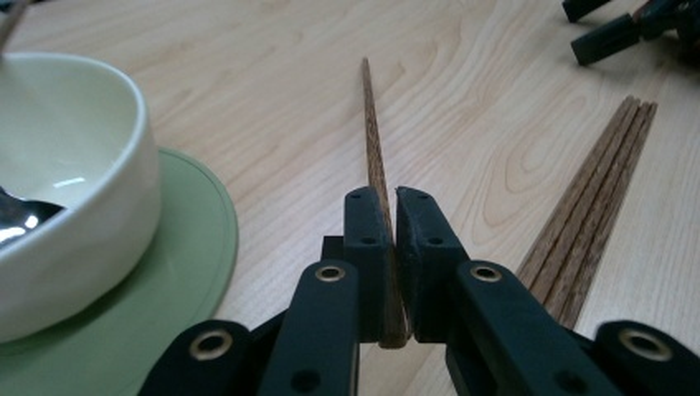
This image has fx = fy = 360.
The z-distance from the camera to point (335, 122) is 9.4in.
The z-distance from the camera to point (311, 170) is 8.3in.
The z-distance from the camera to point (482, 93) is 10.5in.
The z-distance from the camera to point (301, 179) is 8.1in.
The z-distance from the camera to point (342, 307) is 2.5in.
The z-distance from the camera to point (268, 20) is 13.3in.
